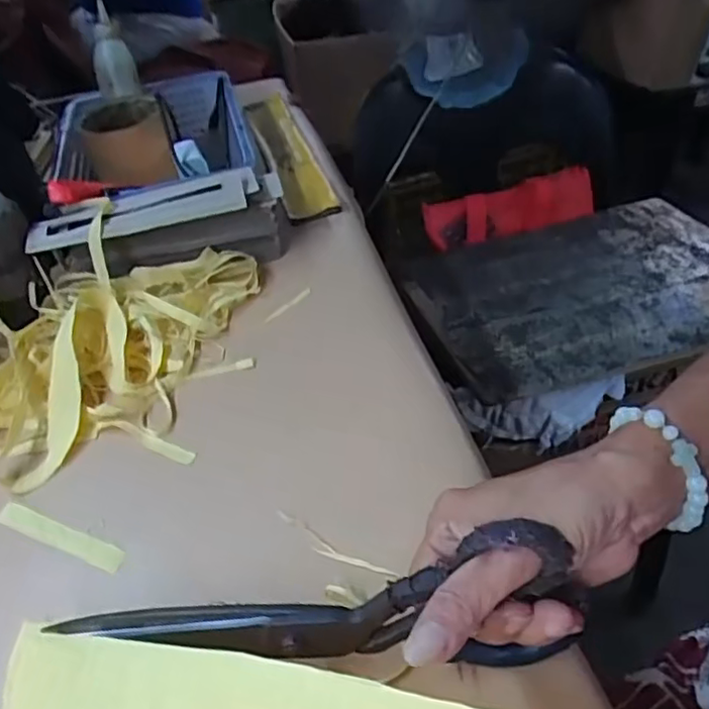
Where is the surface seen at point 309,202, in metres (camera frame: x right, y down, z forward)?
(-0.041, -0.139, 0.577)

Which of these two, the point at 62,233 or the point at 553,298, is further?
the point at 553,298

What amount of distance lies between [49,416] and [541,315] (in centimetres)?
48.2

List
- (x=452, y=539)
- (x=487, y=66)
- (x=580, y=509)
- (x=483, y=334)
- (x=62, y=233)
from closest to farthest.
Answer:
1. (x=580, y=509)
2. (x=452, y=539)
3. (x=62, y=233)
4. (x=483, y=334)
5. (x=487, y=66)

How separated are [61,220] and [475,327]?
0.40 meters

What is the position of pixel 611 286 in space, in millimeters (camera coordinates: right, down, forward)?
(284, -75, 698)

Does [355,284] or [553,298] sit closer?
[355,284]

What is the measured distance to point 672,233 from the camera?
2.541ft

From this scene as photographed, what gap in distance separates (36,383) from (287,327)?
6.72 inches

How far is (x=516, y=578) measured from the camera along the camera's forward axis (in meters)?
0.24

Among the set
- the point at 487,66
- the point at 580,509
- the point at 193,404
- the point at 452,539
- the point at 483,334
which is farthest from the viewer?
the point at 487,66

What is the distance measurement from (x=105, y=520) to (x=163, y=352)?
0.12 m

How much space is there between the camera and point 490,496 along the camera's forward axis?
0.862ft

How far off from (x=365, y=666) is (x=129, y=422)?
0.22 meters

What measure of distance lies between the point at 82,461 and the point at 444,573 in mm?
245

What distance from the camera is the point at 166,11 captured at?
1627 millimetres

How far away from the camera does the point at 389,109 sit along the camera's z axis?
2.886ft

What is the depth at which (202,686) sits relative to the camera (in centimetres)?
26.5

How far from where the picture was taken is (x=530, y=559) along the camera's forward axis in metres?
0.24

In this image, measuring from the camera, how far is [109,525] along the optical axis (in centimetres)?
35.5

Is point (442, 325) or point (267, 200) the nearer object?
point (267, 200)

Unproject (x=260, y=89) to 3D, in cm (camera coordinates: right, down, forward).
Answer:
(-12.3, -34.4, 81.8)

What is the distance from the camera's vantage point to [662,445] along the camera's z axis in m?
0.26
